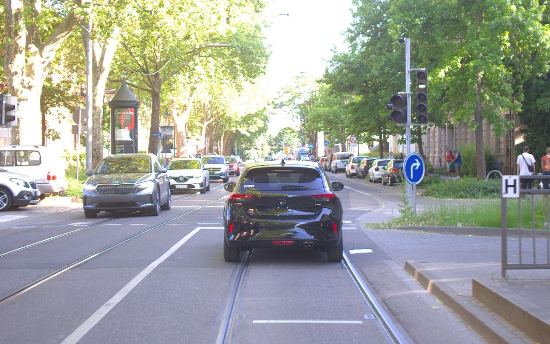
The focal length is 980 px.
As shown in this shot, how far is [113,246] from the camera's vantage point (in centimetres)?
1662

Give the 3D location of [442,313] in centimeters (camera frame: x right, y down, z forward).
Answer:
(158, 134, 914)

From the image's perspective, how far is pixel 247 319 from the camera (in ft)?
30.2

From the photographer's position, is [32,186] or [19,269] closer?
[19,269]

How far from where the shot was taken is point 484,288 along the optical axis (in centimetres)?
903

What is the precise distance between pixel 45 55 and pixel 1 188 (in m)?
11.5

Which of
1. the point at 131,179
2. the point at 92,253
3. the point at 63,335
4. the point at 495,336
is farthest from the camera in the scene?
the point at 131,179

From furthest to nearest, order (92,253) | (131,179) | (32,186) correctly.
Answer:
(32,186) > (131,179) > (92,253)

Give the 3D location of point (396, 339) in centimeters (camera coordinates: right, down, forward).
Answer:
(105, 145, 838)

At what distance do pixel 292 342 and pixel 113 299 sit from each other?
111 inches

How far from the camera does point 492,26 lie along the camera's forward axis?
1381 inches

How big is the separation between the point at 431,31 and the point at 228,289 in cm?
2735

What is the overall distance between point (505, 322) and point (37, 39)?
96.0ft

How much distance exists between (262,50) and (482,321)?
2345 inches

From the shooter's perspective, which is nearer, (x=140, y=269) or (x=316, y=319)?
(x=316, y=319)

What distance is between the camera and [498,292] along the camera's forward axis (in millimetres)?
8632

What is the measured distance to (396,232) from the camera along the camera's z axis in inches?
758

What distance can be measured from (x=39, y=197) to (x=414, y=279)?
18452mm

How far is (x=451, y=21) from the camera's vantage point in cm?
3636

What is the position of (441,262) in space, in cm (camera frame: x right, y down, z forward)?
(232, 128, 1355)

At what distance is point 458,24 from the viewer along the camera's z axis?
36.7 metres

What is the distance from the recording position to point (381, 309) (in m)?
9.89

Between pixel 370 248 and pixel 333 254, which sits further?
pixel 370 248
